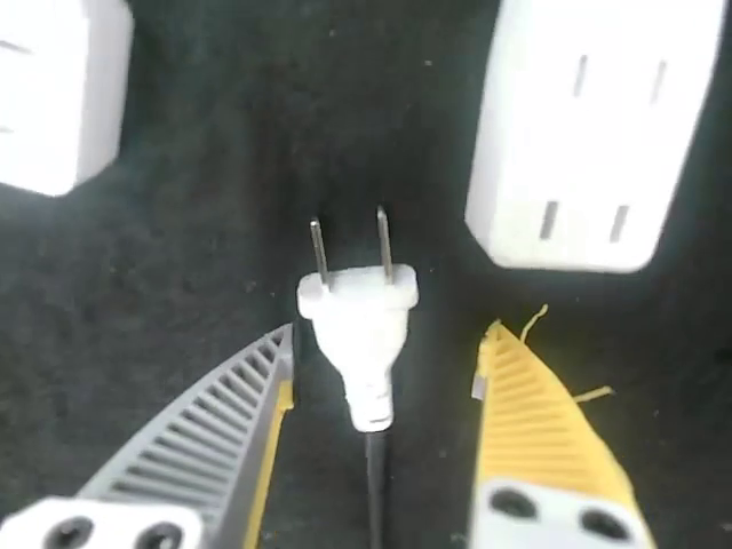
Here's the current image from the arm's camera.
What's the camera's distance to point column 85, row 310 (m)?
0.11 m, roughly.
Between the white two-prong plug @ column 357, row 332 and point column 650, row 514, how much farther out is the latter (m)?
0.05 m.
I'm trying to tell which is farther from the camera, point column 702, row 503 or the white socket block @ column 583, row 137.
The farther one is point column 702, row 503.
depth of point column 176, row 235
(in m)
Depth: 0.10 m.
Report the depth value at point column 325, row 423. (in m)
About 0.13 m.
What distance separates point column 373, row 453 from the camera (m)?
Approximately 0.13 m.
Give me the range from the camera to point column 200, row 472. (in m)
It's 0.08 m away.
